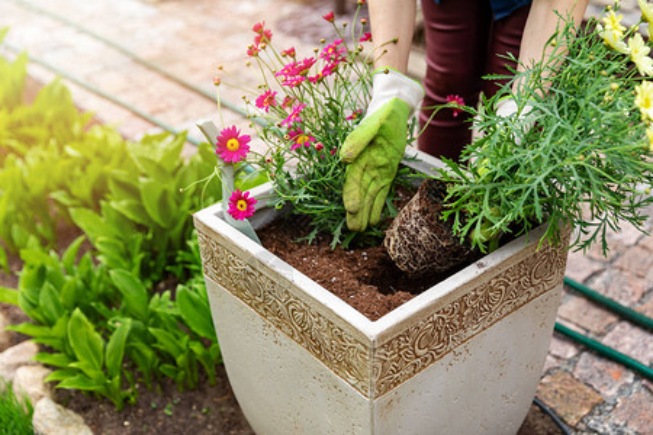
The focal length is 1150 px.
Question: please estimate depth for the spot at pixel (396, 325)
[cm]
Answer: 129.7 centimetres

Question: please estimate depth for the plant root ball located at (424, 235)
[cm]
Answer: 138.8 centimetres

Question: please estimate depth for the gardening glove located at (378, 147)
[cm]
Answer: 142.2 centimetres

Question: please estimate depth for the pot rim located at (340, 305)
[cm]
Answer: 132.1 centimetres

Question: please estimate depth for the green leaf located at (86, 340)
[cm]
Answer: 172.2 centimetres

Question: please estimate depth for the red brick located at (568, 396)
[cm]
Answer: 178.5 centimetres

